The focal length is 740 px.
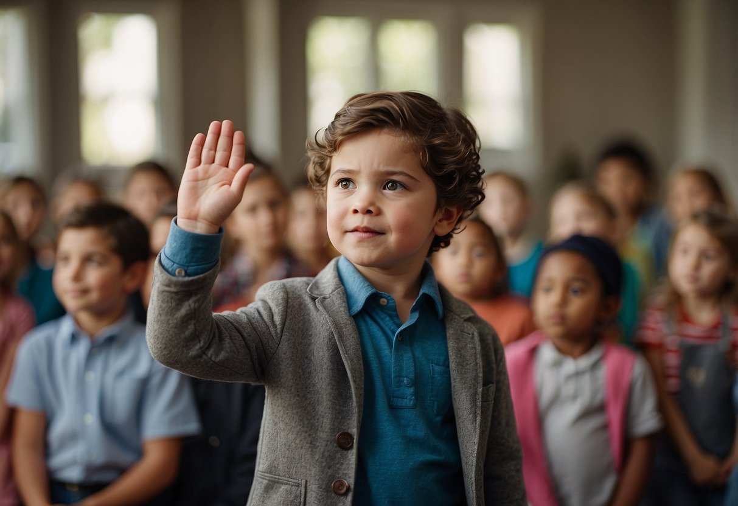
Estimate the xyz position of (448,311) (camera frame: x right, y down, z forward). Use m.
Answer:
(0.15, 0.11, 1.42)

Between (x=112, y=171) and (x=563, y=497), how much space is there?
5532mm

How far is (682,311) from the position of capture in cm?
257

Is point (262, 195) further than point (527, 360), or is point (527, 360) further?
point (262, 195)

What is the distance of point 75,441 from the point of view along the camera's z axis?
6.57ft

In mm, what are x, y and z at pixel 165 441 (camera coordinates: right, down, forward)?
(-549, 509, 2010)

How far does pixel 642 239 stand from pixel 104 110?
190 inches

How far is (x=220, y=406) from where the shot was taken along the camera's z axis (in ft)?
7.14

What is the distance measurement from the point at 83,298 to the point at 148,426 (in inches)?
15.5

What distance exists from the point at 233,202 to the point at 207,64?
613cm

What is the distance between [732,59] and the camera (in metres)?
7.02

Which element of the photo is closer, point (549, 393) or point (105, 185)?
point (549, 393)

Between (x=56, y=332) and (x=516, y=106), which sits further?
(x=516, y=106)

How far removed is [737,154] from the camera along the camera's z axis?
22.9 ft

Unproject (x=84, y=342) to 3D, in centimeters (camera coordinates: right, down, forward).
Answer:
(-79, 25, 207)

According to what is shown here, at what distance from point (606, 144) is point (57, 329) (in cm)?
664

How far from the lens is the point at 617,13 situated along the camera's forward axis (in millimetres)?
7832

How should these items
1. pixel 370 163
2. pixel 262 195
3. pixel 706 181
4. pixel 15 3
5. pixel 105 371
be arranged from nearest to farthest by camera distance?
pixel 370 163
pixel 105 371
pixel 262 195
pixel 706 181
pixel 15 3

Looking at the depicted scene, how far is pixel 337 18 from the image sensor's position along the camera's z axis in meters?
7.12

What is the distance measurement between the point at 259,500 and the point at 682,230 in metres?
1.93

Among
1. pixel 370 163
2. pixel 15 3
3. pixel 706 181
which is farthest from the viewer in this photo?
pixel 15 3

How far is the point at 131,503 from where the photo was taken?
1957 millimetres

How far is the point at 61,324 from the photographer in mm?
2135
